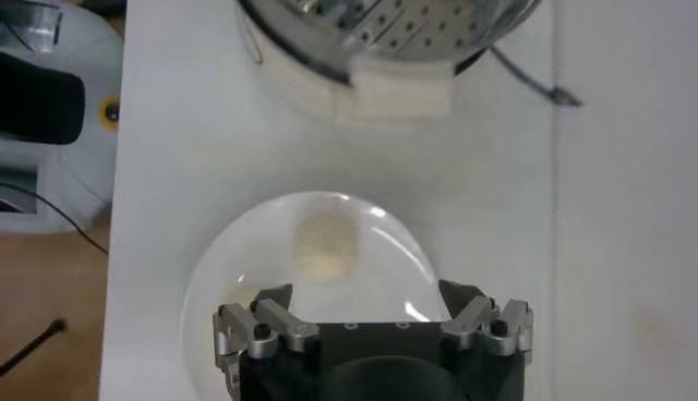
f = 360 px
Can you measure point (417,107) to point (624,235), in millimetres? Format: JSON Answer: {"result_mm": 474}
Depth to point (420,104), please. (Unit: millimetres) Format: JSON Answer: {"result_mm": 285}
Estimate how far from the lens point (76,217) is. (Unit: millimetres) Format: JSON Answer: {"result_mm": 855}
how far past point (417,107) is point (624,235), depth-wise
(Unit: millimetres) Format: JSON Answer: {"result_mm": 267}
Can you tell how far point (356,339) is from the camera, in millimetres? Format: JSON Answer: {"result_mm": 153}
